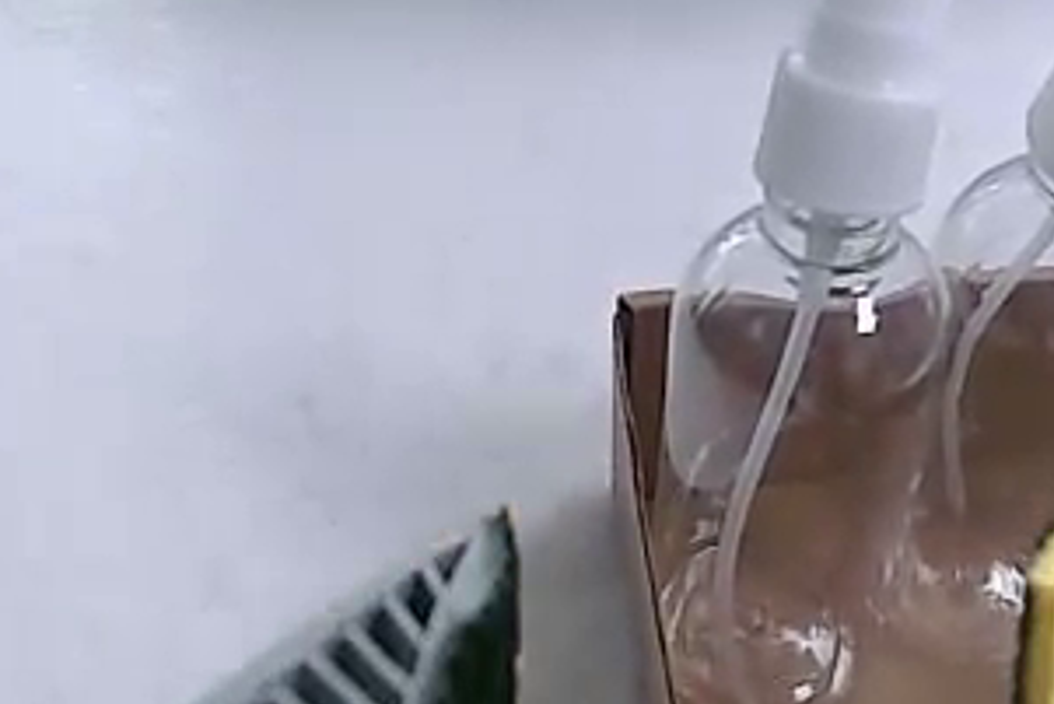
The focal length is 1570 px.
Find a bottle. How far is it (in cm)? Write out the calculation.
Position in the image: (810, 309)
Edge pixels: (687, 273), (947, 328)
Size in the image = sqrt((947 - 687)^2 + (328 - 273)^2) = 266 px
Physical size: about 3.9 cm
Depth = focal length * physical size / size in the image = 1570 * 3.9 / 266 = 23.0 cm
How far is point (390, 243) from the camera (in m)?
0.383
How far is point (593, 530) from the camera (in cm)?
32.1
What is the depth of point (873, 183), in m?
0.208
